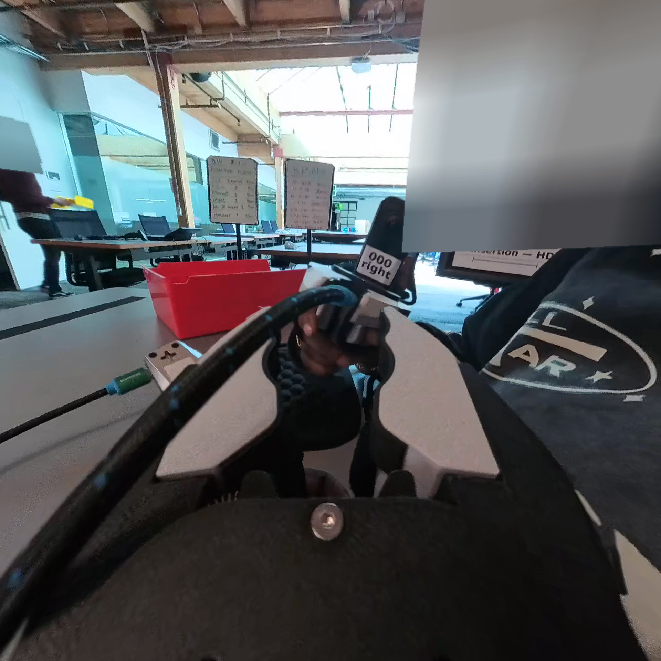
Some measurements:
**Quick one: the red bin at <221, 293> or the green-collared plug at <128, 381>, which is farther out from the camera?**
red bin

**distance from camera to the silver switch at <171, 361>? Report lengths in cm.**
27.7

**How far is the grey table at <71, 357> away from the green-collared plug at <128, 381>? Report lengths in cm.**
20.5

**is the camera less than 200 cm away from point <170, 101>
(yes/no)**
no

